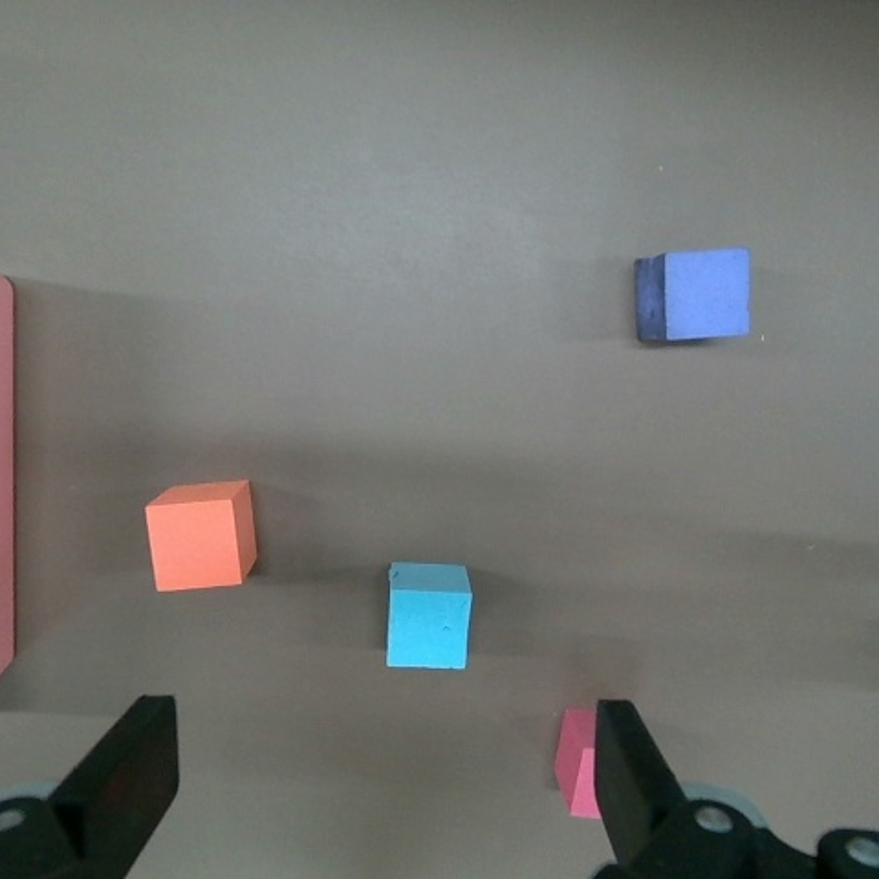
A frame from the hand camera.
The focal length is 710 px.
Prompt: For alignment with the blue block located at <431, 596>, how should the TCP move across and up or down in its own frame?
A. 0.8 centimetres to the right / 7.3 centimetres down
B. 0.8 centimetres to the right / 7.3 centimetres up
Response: A

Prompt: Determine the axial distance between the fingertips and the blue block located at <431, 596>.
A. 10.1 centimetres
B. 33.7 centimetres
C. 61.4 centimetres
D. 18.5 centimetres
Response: B

